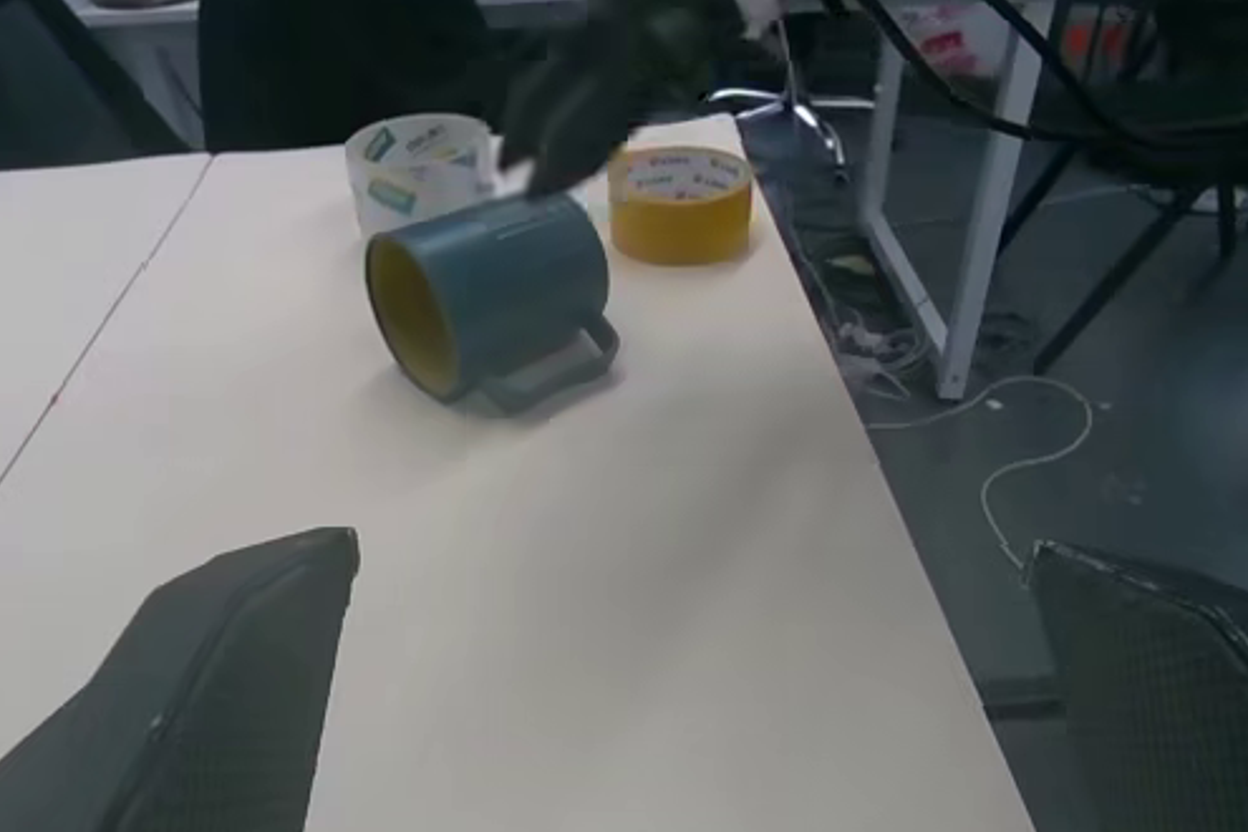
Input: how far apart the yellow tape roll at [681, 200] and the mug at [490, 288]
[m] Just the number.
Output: 0.185
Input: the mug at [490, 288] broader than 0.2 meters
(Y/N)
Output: N.
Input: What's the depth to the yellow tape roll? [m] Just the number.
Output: 0.588
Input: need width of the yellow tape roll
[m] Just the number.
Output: 0.083
